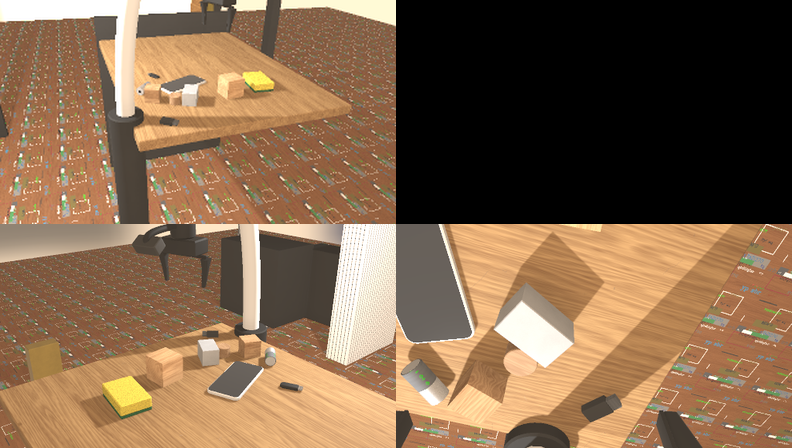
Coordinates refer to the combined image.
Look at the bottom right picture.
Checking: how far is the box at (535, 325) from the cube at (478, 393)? It comes to 10 cm.
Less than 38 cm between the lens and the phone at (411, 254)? Yes.
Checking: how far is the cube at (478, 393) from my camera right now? The camera is 32 cm from the cube at (478, 393).
